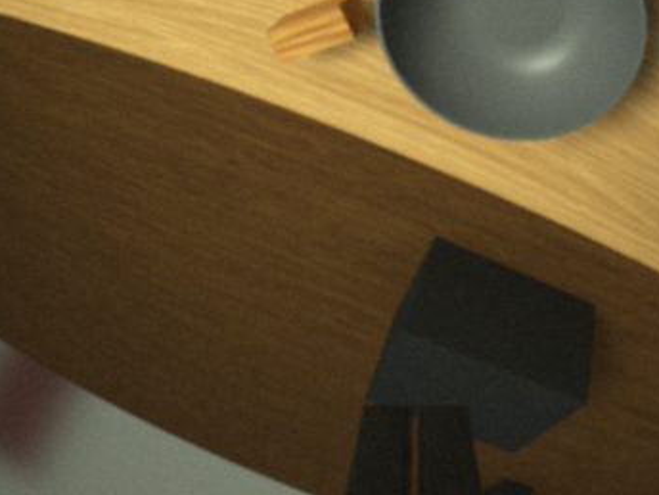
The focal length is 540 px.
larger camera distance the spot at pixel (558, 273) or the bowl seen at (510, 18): the spot at pixel (558, 273)
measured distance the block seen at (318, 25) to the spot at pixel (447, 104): 0.1 metres
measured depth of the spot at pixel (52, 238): 2.5 metres
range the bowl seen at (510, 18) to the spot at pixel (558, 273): 1.2 metres
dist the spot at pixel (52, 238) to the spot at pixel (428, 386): 2.0 metres
